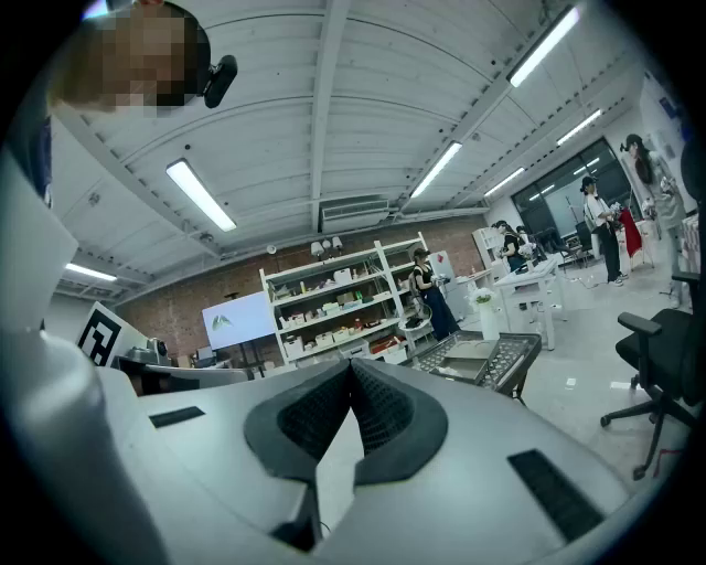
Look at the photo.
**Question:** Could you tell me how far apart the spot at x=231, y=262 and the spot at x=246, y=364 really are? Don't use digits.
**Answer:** six feet

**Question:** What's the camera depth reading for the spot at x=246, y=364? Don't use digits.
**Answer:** eight feet

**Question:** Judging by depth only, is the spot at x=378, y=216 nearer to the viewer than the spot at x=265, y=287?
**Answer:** no

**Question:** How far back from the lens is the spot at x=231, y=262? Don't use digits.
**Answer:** nine feet

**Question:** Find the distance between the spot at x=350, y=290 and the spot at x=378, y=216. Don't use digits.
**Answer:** five feet

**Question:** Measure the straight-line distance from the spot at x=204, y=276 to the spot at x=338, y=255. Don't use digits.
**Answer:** nine feet

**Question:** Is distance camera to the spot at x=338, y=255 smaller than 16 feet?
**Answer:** yes

